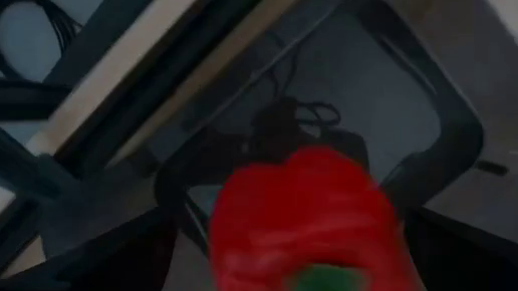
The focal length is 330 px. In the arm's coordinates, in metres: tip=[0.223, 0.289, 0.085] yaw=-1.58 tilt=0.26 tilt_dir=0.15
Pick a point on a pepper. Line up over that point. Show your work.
Pepper: at (312, 268)
Going straight down, the gripper lands at: (297, 222)
Error right in the image ≈ 0.003 m
Error up in the image ≈ -0.010 m
Image right, in the arm's axes = (cos(yaw), sin(yaw)) = (cos(-1.58), sin(-1.58)) = (-0.009, -1.000)
Image up, in the arm's axes = (-sin(yaw), cos(yaw)) = (1.000, -0.009)
Move = error right × image right + error up × image up = 0.003 × (-0.009, -1.000) + (-0.010) × (1.000, -0.009) = (-0.010, -0.003) m
Target = tip + move = (0.223, 0.289) + (-0.010, -0.003) = (0.213, 0.286) m
Length of the move = √((-0.010)² + (-0.003)²) = 0.010 m
Lined up already (within 0.02 m)? 0.010 < 0.02, so yes
